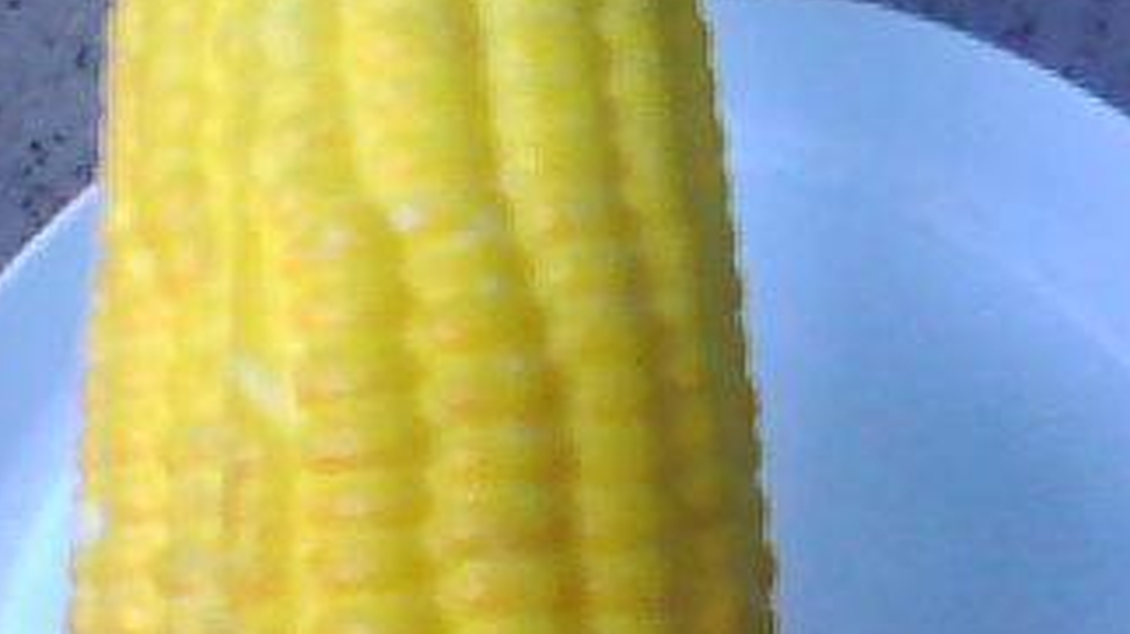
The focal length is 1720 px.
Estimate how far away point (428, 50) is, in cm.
9.8
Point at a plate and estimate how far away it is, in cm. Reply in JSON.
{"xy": [1114, 593], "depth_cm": 18.3}
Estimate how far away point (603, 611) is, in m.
0.092
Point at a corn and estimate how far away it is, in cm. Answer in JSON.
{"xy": [414, 450], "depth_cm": 9.2}
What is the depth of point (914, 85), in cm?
19.2
